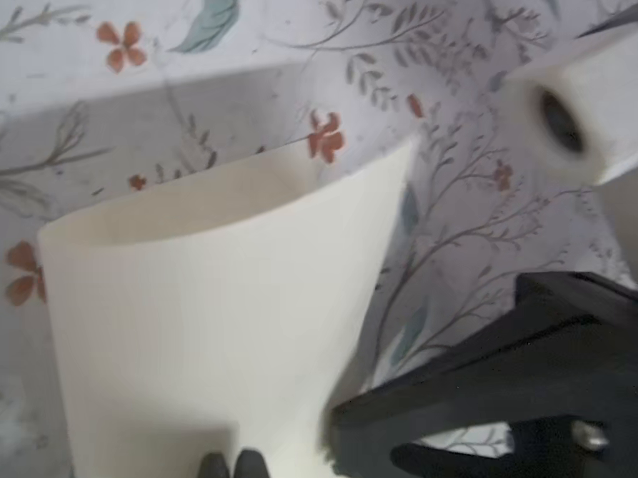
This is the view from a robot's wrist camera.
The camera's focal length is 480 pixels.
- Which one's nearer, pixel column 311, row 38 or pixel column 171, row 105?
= pixel column 171, row 105
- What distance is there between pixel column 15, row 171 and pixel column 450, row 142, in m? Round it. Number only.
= 0.16
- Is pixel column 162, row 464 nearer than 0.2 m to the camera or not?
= Yes.
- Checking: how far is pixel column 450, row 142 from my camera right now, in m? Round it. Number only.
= 0.20
